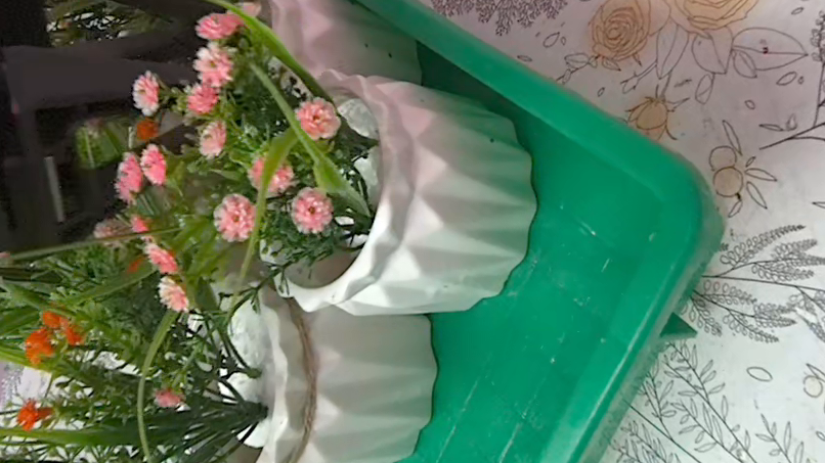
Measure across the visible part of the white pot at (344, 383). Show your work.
True size ≈ 8.0 cm
Edges: (245, 396), (426, 423)
Apparent size = √((426 − 245)² + (423 − 396)²) = 183 px
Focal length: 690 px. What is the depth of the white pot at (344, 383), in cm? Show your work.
Distance from the camera = focal length × true size ÷ apparent size = 690 × 8.0 ÷ 183 = 30.2 cm
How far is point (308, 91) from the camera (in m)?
0.210
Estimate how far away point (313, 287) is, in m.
0.248
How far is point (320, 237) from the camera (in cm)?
22.9
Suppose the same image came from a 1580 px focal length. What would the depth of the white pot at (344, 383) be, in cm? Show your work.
Distance from the camera = focal length × true size ÷ apparent size = 1580 × 8.0 ÷ 183 = 69.1 cm
